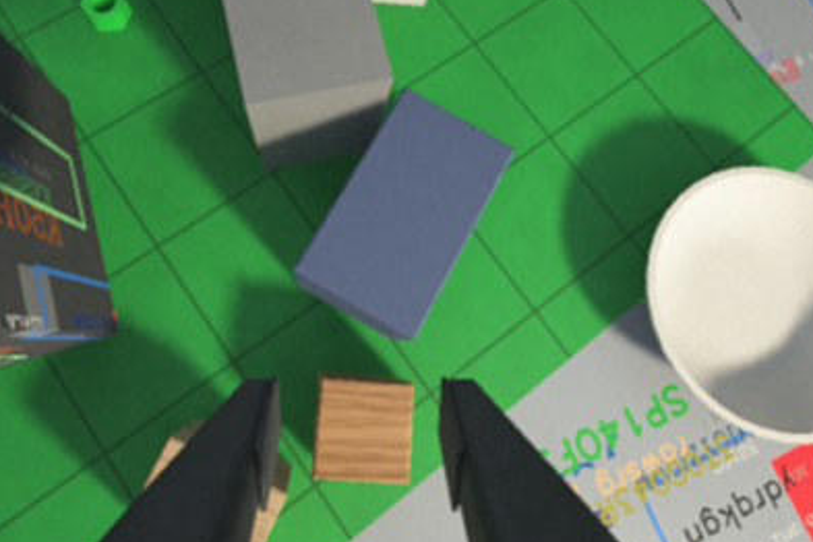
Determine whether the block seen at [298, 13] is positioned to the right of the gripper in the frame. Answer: No
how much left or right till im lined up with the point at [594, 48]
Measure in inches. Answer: For the point at [594, 48]: 4 inches right.
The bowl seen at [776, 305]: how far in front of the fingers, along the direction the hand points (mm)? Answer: 112 millimetres.
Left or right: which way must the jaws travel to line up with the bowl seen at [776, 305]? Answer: Going by the photo, right.
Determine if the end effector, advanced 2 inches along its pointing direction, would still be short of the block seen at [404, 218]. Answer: Yes
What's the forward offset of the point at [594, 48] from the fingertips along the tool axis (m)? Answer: Approx. 0.18 metres.
